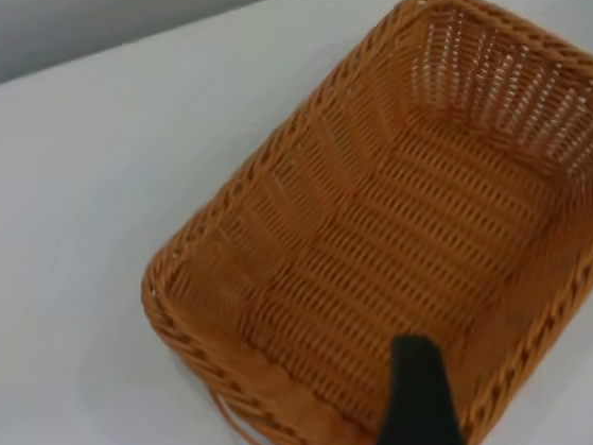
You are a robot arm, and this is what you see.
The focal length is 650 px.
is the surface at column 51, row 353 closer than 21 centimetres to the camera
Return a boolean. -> false
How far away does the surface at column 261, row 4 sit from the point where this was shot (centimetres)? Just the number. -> 57.5
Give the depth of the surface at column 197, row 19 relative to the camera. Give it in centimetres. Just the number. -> 62.8
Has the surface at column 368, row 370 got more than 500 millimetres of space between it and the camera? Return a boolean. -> false
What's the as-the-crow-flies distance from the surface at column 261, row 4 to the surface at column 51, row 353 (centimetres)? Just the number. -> 33.4
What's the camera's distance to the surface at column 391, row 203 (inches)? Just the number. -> 18.6
